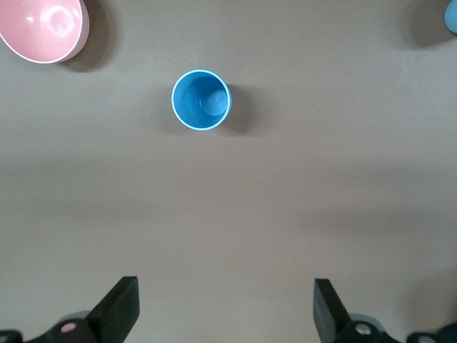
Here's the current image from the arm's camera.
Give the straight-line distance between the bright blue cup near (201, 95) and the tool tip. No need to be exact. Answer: 380 millimeters.
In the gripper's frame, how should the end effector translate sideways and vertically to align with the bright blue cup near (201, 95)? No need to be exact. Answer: Left 63 millimeters, then up 154 millimeters.
